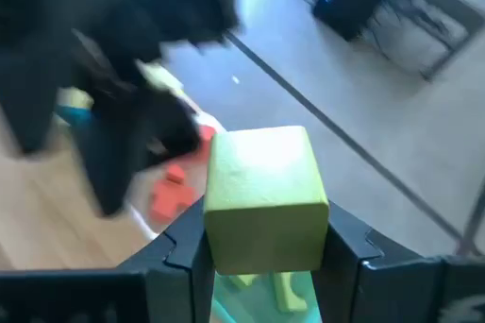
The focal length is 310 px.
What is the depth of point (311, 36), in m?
2.545
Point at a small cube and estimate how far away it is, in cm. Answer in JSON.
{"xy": [266, 204], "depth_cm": 7.6}
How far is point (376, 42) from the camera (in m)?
2.736
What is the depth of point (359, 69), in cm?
244.8
